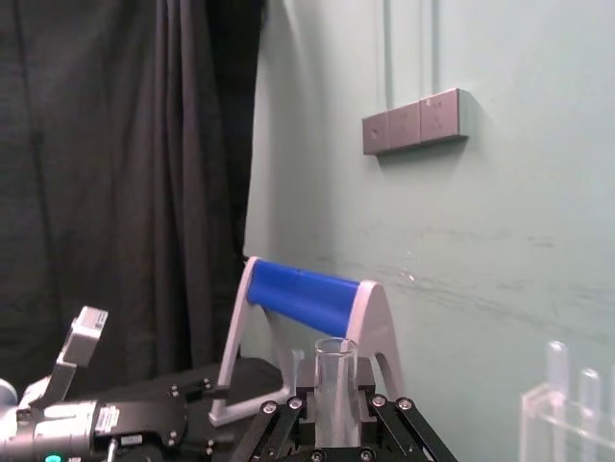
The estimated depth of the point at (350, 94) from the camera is 39.5 inches.
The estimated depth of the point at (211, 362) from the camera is 38.7 inches.
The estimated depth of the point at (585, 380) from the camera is 12.1 inches.
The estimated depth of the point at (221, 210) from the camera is 40.4 inches.
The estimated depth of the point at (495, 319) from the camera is 27.6 inches.
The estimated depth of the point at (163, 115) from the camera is 42.4 inches.
